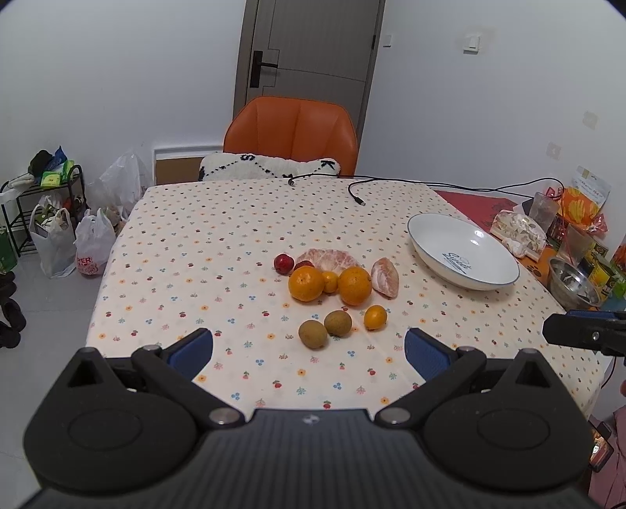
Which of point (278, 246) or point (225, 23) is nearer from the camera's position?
point (278, 246)

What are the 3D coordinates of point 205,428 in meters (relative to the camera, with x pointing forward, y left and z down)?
(0.057, 0.025, 0.039)

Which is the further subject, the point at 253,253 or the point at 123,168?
the point at 123,168

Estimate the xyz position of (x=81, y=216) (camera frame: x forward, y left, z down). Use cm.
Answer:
(133.1, 137.4, -27.2)

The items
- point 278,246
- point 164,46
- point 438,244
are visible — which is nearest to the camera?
point 278,246

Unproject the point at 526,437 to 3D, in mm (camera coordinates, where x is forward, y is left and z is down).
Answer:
(42, -47, 38)

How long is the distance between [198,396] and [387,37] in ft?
6.699

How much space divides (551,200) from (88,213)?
194.5cm

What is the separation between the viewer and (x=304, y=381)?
24.0cm

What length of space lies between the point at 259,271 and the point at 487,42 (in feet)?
4.336

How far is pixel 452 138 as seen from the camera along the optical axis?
1148 mm

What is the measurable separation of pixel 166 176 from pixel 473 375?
177.3cm

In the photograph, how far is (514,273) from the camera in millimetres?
377

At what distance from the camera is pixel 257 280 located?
0.342 metres

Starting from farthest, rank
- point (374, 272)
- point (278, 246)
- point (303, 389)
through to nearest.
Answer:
point (278, 246) → point (374, 272) → point (303, 389)

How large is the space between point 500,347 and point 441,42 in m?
1.468

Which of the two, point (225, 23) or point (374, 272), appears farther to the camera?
point (225, 23)

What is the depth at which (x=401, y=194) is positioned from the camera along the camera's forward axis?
656 millimetres

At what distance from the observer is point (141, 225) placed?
0.405 m

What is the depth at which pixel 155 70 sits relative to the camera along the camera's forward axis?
1.198 meters

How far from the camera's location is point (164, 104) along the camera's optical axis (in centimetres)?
134.3

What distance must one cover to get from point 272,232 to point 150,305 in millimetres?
215

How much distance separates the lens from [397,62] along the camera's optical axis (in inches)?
54.07
